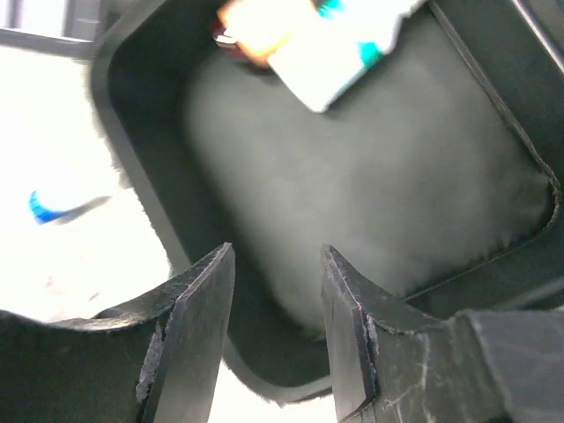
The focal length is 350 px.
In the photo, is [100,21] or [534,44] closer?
[534,44]

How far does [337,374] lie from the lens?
3.89 inches

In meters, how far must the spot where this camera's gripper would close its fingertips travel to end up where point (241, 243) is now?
0.132

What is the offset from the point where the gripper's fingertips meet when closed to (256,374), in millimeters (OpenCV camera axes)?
(-14, 80, 57)

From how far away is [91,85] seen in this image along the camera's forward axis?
0.718ft

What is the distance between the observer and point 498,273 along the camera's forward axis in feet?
0.652

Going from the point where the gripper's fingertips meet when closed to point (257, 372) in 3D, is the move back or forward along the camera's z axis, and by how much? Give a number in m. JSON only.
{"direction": "forward", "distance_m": 0.059}

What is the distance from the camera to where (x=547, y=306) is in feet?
0.486

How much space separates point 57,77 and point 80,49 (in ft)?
0.191

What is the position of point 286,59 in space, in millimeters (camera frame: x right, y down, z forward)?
(-1, -96, 220)

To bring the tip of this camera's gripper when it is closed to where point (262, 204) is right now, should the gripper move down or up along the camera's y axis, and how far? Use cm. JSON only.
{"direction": "up", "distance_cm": 2.3}

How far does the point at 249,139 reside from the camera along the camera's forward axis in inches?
10.66

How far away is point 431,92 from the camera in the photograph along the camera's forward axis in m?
0.228

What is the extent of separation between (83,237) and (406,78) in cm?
32.2

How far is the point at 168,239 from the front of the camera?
214 mm

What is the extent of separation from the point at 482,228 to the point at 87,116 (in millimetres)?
348

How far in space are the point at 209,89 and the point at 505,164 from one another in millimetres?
223

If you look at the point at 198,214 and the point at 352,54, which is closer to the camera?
the point at 352,54

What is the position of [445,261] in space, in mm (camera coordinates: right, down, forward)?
(105, 35, 231)

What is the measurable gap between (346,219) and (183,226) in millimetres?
114

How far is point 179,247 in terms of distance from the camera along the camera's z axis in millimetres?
216

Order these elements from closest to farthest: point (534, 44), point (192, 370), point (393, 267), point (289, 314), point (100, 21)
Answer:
point (192, 370) → point (534, 44) → point (393, 267) → point (289, 314) → point (100, 21)

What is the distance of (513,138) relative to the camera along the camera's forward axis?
0.215 meters

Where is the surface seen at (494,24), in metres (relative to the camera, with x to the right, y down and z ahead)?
(0.104, -0.094, 0.174)

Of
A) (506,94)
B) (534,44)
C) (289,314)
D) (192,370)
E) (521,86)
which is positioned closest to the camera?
(192,370)

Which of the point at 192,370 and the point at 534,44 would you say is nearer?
the point at 192,370

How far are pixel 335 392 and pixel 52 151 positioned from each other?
365 mm
